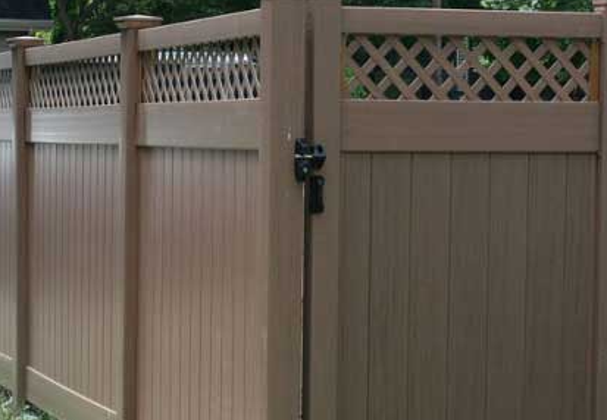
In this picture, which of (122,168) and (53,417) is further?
(53,417)

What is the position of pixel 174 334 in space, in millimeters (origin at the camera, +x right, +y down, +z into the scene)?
(-535, 513, 6722)

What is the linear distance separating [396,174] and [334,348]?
653 mm

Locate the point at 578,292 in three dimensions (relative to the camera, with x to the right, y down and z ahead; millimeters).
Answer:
(1012, 306, 6003)

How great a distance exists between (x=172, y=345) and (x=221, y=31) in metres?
1.40

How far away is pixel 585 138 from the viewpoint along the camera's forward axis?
5.95m

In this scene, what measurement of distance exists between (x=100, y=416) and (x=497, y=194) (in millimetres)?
2620

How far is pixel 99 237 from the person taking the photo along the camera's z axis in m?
7.74

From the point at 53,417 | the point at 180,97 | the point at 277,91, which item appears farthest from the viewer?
the point at 53,417

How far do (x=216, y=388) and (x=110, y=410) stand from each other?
4.70ft

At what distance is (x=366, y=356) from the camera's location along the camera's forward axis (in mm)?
5769

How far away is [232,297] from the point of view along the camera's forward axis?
19.8ft

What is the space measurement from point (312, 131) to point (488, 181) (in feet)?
2.31

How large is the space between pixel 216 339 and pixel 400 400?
80 centimetres

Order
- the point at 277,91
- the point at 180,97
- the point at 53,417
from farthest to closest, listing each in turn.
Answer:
the point at 53,417, the point at 180,97, the point at 277,91

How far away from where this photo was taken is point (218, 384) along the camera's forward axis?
6183mm

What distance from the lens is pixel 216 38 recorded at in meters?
6.16

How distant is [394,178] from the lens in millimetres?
5756

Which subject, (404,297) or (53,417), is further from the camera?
(53,417)

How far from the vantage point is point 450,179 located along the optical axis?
5.83 meters

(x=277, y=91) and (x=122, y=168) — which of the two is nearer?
(x=277, y=91)

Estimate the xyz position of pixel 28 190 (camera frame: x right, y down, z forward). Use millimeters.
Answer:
(-1517, -110, 8979)

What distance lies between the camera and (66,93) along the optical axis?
830 centimetres
